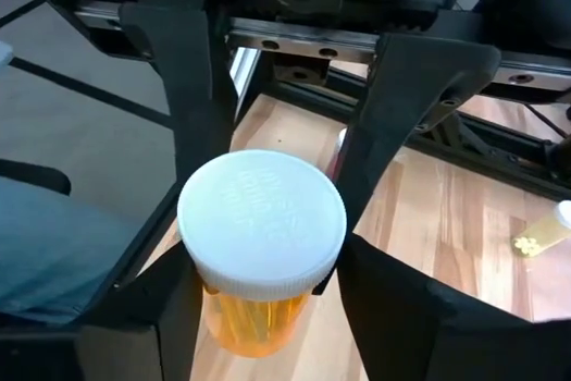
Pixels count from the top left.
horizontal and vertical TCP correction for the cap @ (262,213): Left 6 millimeters and up 19 millimeters
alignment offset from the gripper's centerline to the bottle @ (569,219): Right 258 millimeters and down 67 millimeters
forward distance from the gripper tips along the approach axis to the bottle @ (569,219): 169 millimeters
